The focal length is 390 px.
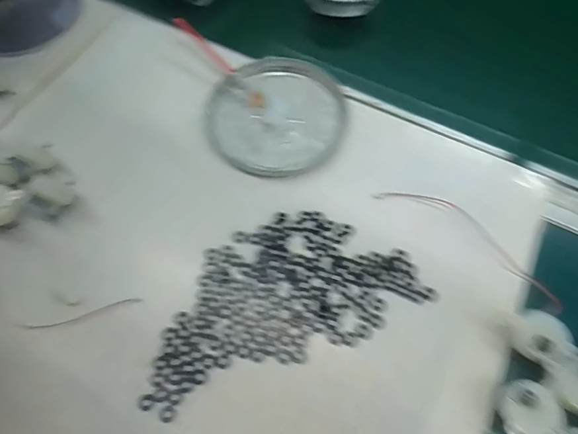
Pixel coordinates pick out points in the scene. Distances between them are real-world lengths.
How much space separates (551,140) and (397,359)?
2.690 feet

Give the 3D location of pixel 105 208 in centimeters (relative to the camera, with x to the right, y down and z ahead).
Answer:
(-25.1, -1.2, 53.1)

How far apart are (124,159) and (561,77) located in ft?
2.913

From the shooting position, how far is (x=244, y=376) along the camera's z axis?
10.73 inches

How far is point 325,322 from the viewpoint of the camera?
28.9 cm

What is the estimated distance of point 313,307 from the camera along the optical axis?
293mm

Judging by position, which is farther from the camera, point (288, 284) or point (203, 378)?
point (288, 284)

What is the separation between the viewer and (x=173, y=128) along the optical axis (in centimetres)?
51.6

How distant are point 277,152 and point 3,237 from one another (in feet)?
0.782

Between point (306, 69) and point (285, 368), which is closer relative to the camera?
point (285, 368)

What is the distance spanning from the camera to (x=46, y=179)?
0.318 metres

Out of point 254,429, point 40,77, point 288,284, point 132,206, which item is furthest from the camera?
point 132,206

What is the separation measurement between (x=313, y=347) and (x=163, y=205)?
364 millimetres

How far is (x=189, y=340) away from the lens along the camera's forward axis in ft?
0.926

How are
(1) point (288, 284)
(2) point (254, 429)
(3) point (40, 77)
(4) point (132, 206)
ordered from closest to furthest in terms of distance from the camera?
1. (2) point (254, 429)
2. (1) point (288, 284)
3. (3) point (40, 77)
4. (4) point (132, 206)

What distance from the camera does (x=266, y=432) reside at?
259 millimetres

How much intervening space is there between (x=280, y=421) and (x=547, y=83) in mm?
919

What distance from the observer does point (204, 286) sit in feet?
0.981

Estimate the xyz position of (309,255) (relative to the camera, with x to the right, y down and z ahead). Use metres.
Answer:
(0.016, 0.031, 0.311)

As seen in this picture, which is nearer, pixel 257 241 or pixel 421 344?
pixel 421 344

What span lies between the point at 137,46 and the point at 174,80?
0.060 metres

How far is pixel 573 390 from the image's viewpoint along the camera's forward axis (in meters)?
0.247

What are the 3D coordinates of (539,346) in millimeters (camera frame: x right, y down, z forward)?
(167, 86, 258)
